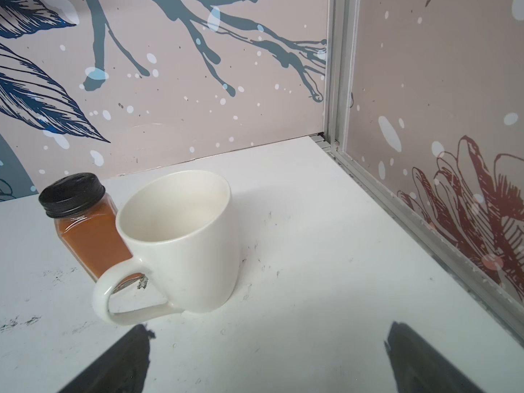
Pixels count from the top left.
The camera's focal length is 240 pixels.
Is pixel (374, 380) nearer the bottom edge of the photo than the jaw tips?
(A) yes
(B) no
A
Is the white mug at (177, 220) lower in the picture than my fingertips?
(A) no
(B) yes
A
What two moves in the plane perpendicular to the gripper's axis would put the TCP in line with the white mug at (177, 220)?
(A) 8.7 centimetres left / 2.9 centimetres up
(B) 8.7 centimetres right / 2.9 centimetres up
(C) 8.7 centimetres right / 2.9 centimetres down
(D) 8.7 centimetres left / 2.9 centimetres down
D
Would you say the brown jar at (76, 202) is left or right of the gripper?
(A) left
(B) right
A
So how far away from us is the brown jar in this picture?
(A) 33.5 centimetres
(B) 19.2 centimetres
B
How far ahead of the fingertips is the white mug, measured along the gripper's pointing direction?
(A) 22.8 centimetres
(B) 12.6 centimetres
B
